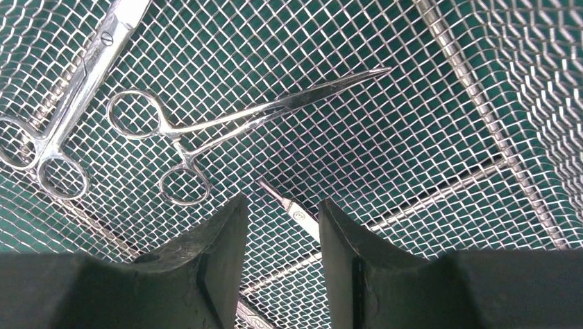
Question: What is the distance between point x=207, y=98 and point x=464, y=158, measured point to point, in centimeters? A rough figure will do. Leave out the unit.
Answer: 12

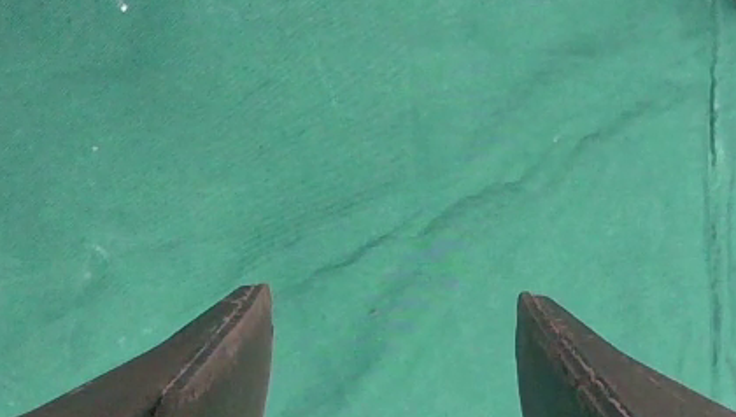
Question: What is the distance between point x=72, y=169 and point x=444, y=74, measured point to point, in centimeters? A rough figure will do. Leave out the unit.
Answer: 13

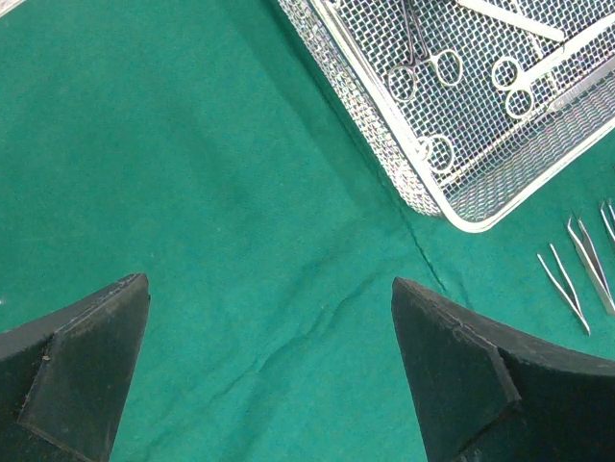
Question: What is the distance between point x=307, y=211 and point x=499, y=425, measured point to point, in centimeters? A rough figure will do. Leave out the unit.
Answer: 25

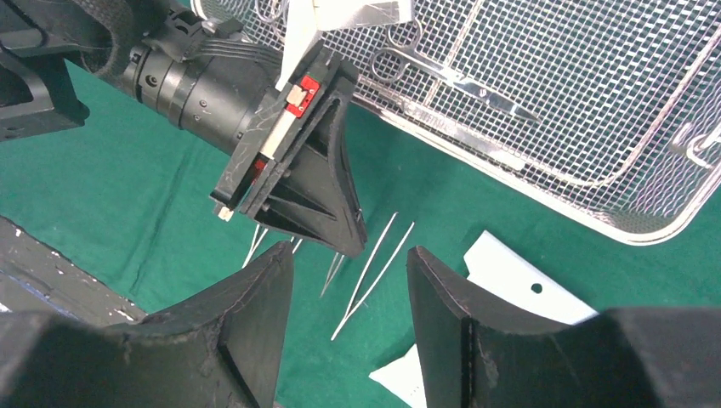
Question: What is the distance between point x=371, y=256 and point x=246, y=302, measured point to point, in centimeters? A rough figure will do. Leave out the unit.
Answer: 24

